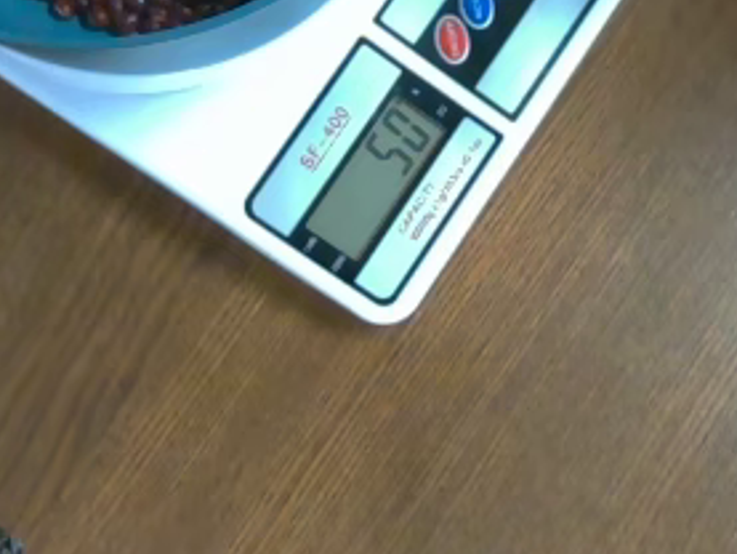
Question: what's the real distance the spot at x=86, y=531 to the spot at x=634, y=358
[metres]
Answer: About 0.188 m

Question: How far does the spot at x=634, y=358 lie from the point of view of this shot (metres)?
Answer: About 0.286 m

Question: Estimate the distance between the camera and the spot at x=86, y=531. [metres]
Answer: About 0.284 m

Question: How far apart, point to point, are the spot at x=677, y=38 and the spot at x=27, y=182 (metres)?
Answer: About 0.229 m

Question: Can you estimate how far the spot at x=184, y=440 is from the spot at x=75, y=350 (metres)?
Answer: About 0.047 m

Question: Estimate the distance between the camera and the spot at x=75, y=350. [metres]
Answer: About 0.291 m

